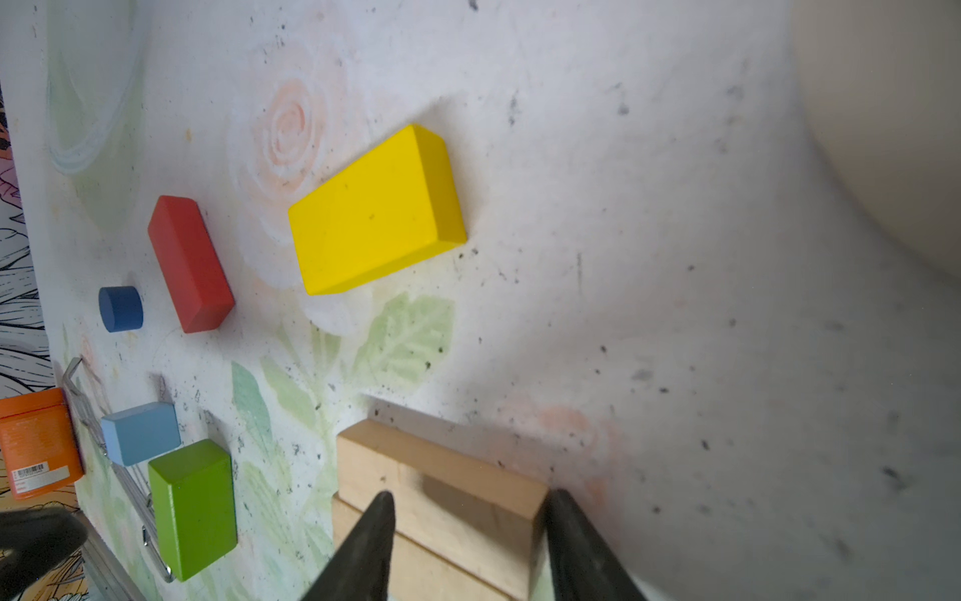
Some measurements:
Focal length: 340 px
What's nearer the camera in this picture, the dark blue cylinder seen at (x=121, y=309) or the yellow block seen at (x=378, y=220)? the yellow block
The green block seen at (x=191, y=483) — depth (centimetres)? 18 centimetres
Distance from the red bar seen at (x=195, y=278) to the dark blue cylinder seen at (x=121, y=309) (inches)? 5 inches
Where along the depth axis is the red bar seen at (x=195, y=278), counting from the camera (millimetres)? 164 millimetres
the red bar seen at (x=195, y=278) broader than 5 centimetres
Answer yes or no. no
